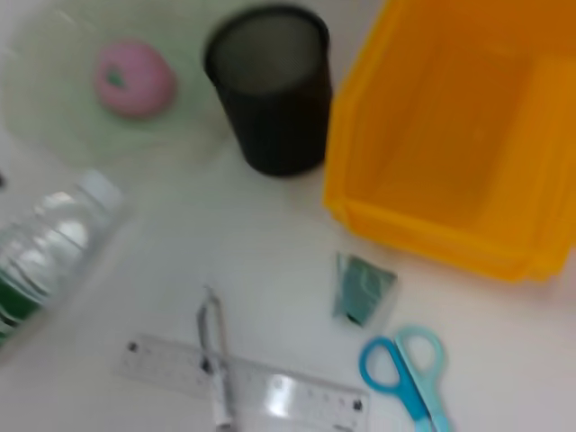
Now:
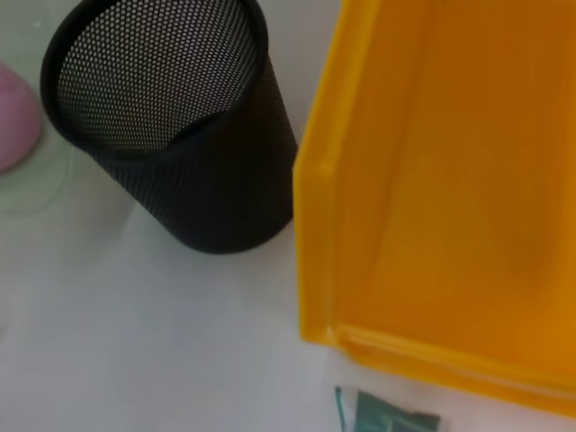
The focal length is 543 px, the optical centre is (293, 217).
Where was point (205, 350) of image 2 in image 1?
[261, 226]
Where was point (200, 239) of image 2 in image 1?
[267, 159]
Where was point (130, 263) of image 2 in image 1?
[220, 173]
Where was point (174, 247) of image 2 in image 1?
[248, 167]
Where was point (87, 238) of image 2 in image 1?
[194, 157]
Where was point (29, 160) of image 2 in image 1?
[162, 107]
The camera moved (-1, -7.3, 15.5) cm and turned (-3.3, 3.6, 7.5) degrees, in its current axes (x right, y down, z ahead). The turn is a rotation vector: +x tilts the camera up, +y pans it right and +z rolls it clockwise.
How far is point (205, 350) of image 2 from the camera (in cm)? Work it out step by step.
Match in image 1: (261, 226)
Lens distortion: small
With the camera's turn undone = (261, 226) rotated by (3.3, -3.6, -7.5) degrees = (226, 201)
Shift in y = 201 - 350 = -149 px
Pixels from centre = 201 - 217 = -16 px
Depth = (focal length × move down - pixels from centre × move ahead) / shift = (543 × (-7.3) - (-16) × 15.5) / (-149) = (-3963.9 - (-248)) / (-149) = -3715.9 / (-149) = 24.9 cm
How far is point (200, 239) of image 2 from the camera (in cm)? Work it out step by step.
Match in image 1: (267, 159)
Lens distortion: small
With the camera's turn undone = (267, 159) rotated by (3.3, -3.6, -7.5) degrees = (223, 133)
Shift in y = 133 - 239 = -106 px
Pixels from centre = 133 - 217 = -84 px
Depth = (focal length × move down - pixels from centre × move ahead) / shift = (543 × (-7.3) - (-84) × 15.5) / (-106) = (-3963.9 - (-1302)) / (-106) = -2661.9 / (-106) = 25.1 cm
